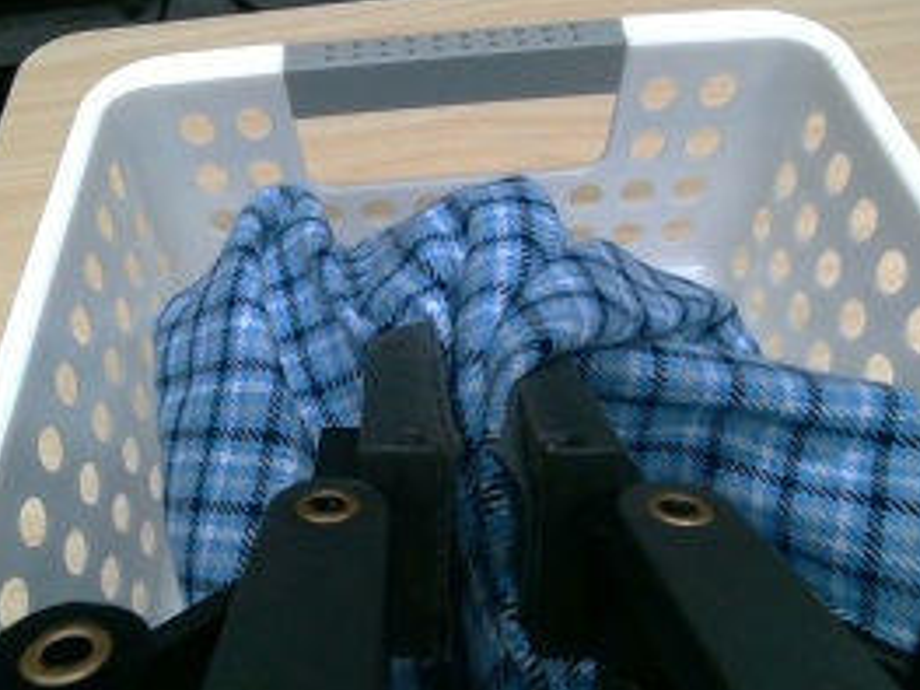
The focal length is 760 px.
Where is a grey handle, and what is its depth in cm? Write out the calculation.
Location: (547, 61)
Endpoints: (287, 81), (625, 54)
Apparent span = sqrt((625 - 287)**2 + (81 - 54)**2) = 339 px
True span ~ 7.9 cm
Distance from the camera = focal length * true span / apparent span = 760 * 7.9 / 339 = 17.7 cm
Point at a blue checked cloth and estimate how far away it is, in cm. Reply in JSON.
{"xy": [911, 527], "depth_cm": 9.0}
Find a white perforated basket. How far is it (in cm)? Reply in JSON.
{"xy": [757, 183], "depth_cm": 19.5}
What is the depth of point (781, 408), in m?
0.100
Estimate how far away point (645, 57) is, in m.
0.175
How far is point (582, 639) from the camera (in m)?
0.080
